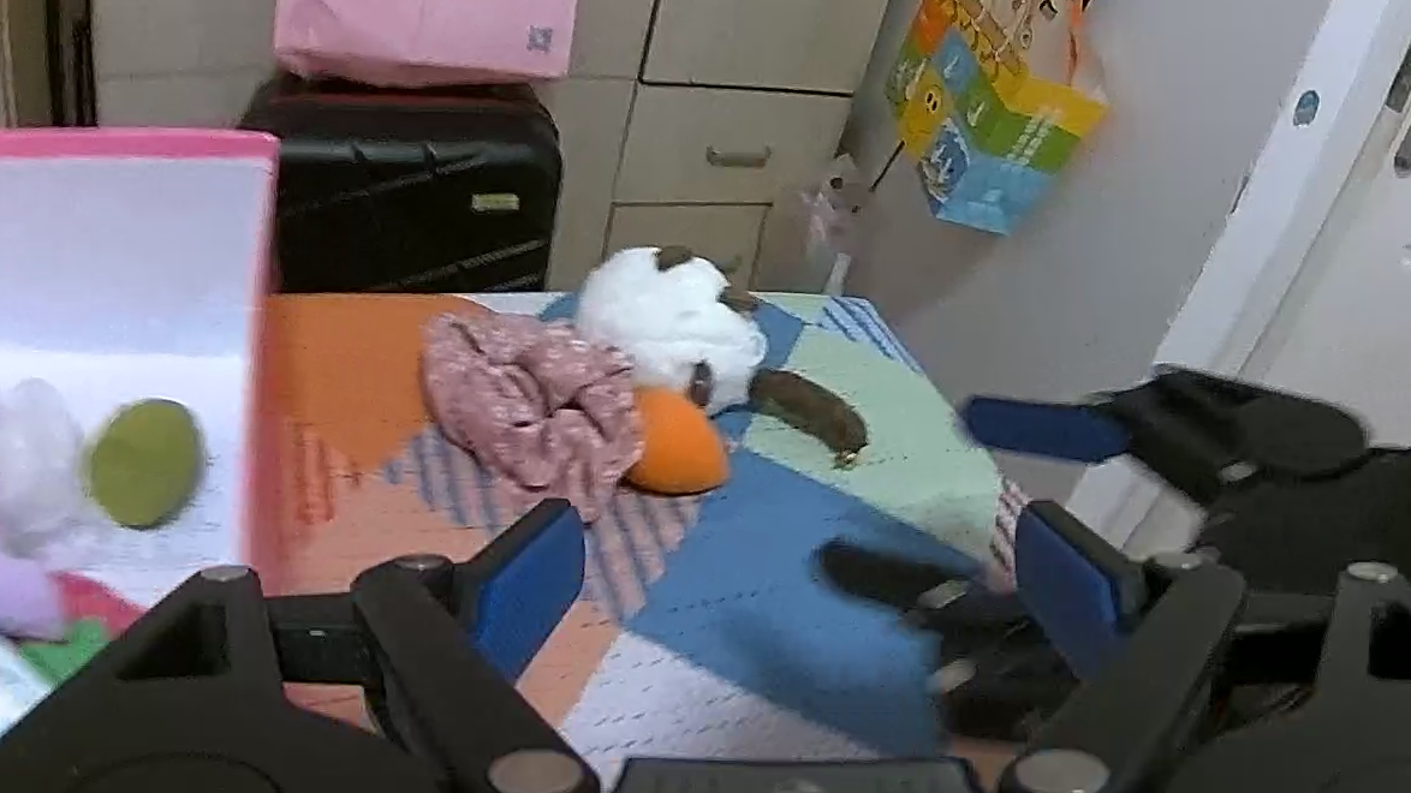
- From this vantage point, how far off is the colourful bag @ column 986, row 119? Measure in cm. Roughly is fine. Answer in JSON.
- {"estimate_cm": 90}
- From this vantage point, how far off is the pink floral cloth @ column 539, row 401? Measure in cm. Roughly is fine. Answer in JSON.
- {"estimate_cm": 34}
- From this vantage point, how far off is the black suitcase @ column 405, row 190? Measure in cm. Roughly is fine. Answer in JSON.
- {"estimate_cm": 83}
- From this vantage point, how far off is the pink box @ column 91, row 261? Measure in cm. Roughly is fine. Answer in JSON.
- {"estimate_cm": 29}
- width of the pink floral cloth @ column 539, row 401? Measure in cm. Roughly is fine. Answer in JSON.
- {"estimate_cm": 7}
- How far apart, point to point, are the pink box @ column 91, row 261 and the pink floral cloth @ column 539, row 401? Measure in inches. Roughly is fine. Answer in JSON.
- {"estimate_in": 8}
